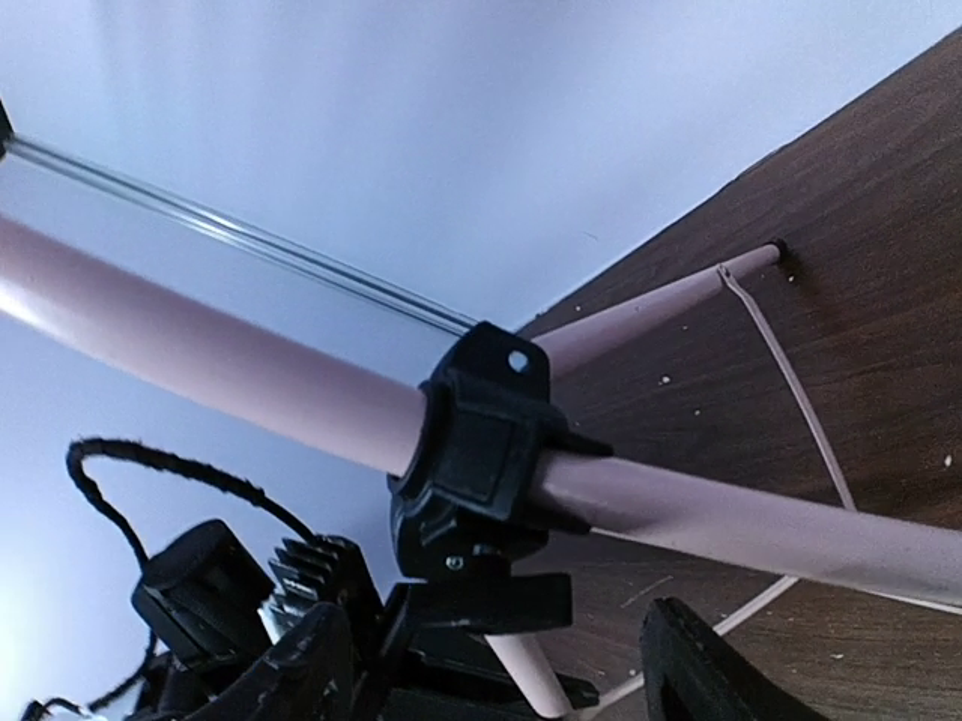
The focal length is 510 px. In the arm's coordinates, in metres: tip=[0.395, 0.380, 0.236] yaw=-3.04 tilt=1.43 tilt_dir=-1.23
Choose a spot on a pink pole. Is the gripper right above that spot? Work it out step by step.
Pink pole: pixel (148, 331)
Going straight down, the gripper lands at: (900, 645)
Gap right in the image: about 0.013 m (as if seen from straight overhead; perspective puts the point's pixel left of the landing spot)
Gap up in the image: about 0.031 m
Image right, in the arm's axes = (cos(yaw), sin(yaw)) = (cos(-3.04), sin(-3.04)) = (-0.995, -0.101)
Image up, in the arm's axes = (-sin(yaw), cos(yaw)) = (0.101, -0.995)
Move = gap right * image right + gap up * image up = 0.013 * (-0.995, -0.101) + 0.031 * (0.101, -0.995) = (-0.010, -0.032) m
Goal = tip + move = (0.395, 0.380) + (-0.010, -0.032) = (0.385, 0.348) m
Length of the move = sqrt((-0.010)^2 + (-0.032)^2) = 0.034 m
Lined up (within 0.02 m)? 0.034 >= 0.02, so no
